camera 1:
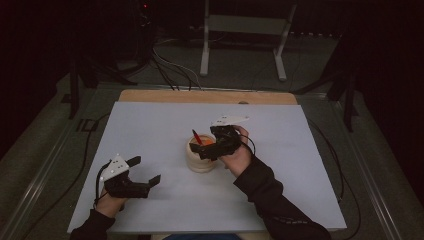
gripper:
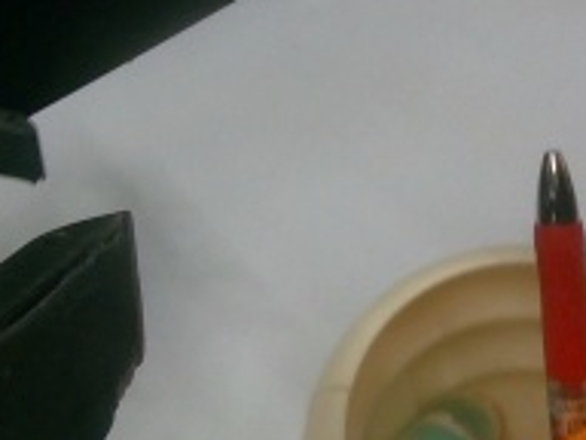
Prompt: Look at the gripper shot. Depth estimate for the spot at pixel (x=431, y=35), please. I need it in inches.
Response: 15.2 inches

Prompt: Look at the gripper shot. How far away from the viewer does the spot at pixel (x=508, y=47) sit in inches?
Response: 14.2 inches

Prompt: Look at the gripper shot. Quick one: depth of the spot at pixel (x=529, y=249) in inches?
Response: 6.2 inches

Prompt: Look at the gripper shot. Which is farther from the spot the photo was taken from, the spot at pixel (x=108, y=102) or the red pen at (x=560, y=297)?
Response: the spot at pixel (x=108, y=102)

